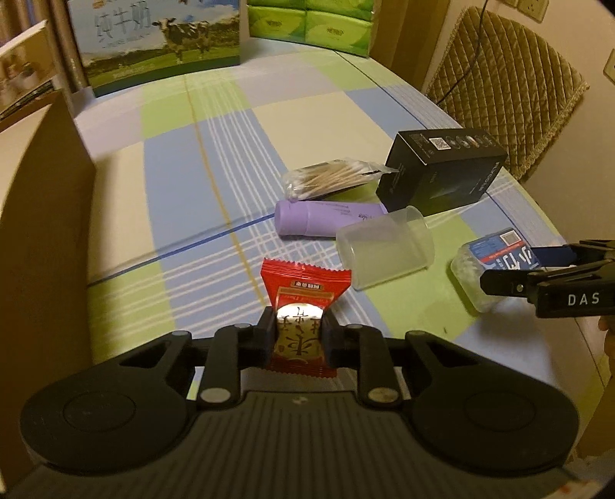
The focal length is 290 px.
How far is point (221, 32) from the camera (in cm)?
34.6
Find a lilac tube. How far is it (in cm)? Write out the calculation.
Pixel: (317, 219)
Endpoints: (329, 237), (330, 201)
Span in the image = sqrt((330 - 329)^2 + (237 - 201)^2) = 36 px
Real span: about 2.9 cm
Depth = focal length * real span / span in the image = 290 * 2.9 / 36 = 23.4 cm
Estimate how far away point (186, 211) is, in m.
0.247
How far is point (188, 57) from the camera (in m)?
0.366
